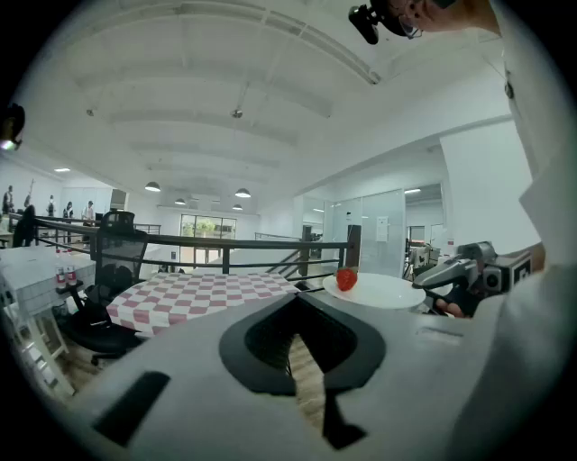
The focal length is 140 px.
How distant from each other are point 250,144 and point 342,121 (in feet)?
8.879

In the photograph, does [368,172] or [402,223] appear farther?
[368,172]

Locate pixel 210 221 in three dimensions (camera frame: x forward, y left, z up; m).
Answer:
(5.787, 3.820, 0.405)

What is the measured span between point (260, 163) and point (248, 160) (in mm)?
420

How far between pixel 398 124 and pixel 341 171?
1168 mm

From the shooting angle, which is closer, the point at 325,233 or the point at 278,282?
the point at 278,282

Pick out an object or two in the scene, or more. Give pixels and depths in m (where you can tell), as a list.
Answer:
- plate (383,292)
- strawberry (346,278)
- table (195,297): 0.619 m

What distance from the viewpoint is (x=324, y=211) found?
494.2 cm

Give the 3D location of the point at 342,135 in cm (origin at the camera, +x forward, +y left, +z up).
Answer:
(212.3, -90.2, 172.6)

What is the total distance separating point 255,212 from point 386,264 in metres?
5.605

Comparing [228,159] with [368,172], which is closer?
[368,172]

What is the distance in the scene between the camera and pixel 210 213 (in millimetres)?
5770

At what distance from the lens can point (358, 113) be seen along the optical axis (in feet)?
5.706

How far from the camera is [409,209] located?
451.8 cm

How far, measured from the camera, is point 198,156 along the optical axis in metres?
3.703

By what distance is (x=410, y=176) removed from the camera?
2652 mm

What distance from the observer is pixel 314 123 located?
2.807 m

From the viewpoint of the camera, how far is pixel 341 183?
15.424 ft
